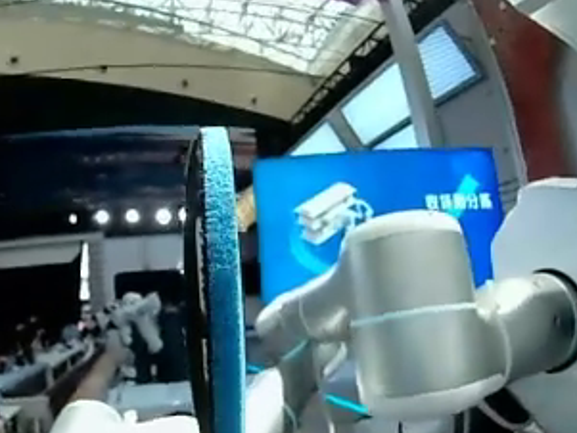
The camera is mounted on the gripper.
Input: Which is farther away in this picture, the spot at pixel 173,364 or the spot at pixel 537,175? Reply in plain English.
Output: The spot at pixel 173,364, it's more distant.
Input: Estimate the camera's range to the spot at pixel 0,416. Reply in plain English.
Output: Its depth is about 154 cm.
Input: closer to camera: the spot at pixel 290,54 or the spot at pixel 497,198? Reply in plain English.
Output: the spot at pixel 497,198
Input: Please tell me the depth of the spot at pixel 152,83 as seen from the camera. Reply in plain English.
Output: About 494 cm from the camera.
